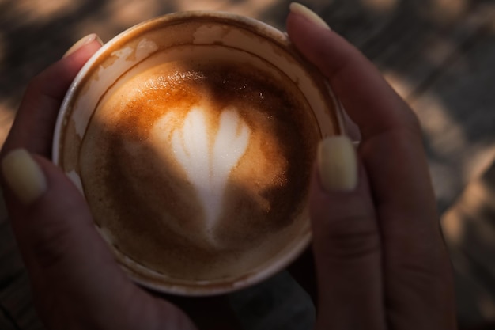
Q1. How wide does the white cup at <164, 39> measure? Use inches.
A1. approximately 3.5 inches

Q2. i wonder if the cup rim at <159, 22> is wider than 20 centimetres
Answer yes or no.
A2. no

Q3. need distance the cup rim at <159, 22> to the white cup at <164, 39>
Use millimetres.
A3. approximately 8 millimetres

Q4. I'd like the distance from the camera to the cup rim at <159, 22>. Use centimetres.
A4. approximately 22.6 centimetres

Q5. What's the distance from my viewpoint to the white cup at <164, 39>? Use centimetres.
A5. approximately 23.3 centimetres

